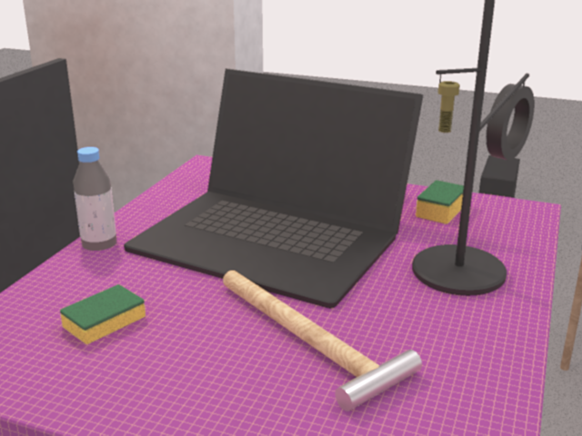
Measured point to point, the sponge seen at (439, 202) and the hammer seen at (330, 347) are 43.2 cm apart.
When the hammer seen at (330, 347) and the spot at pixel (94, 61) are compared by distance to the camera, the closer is the hammer seen at (330, 347).
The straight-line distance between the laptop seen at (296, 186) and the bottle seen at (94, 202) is 33.3 cm.
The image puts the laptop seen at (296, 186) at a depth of 121.8 cm.
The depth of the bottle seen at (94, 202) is 107.9 cm.
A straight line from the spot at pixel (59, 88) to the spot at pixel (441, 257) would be 90.6 cm long.
